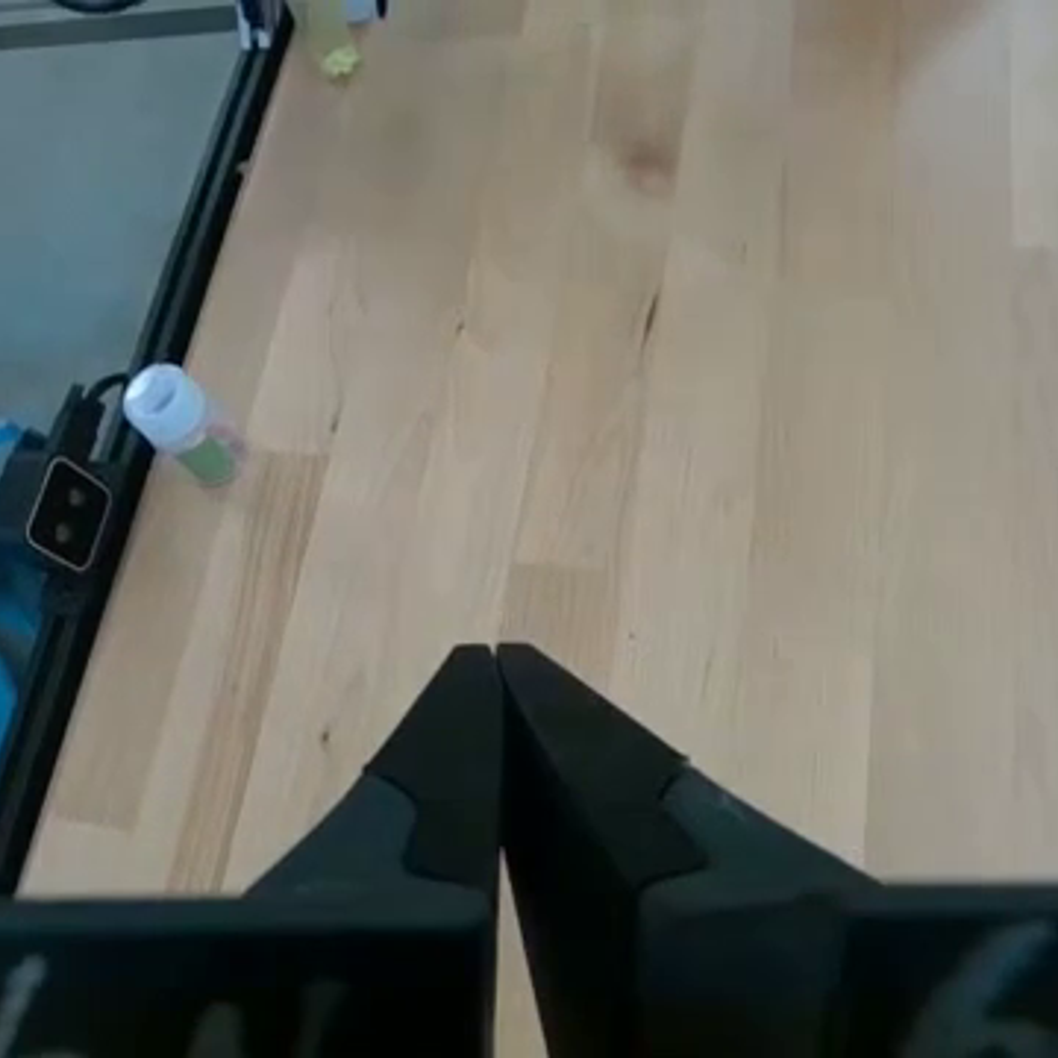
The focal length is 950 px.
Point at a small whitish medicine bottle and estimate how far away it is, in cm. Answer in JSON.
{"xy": [171, 412], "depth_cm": 41.7}
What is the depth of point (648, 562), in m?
0.389
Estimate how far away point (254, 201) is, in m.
0.531
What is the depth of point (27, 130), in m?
1.933
